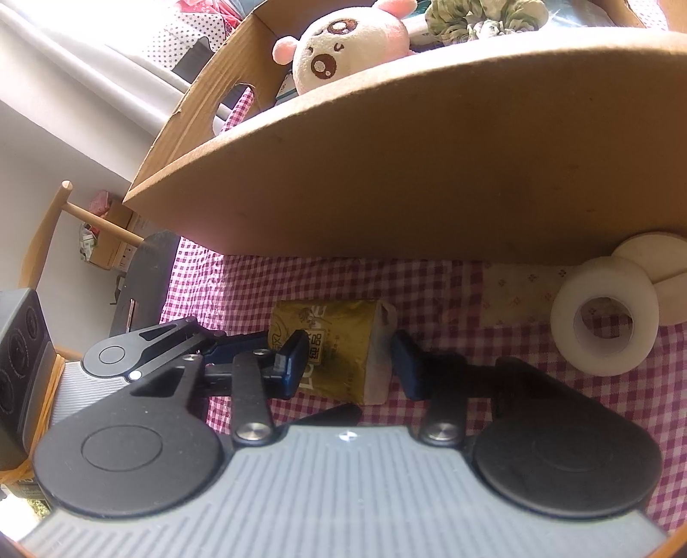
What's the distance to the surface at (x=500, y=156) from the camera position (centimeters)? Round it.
Maybe 8 centimeters.
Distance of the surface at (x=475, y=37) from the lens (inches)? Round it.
I'd say 6 inches.
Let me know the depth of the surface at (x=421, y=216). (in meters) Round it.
I'd say 0.13 meters.
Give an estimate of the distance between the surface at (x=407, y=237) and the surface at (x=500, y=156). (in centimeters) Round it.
I get 8 centimeters.
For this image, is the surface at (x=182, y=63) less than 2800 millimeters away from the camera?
yes
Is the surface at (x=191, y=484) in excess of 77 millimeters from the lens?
no
